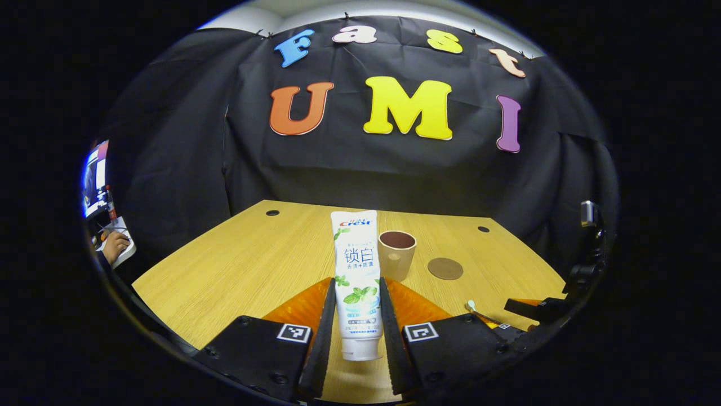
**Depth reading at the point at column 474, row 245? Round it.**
50 cm.

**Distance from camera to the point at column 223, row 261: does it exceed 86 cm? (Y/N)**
N.

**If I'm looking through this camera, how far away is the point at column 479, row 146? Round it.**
56 cm.

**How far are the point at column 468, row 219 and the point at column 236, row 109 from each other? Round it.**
123 cm.

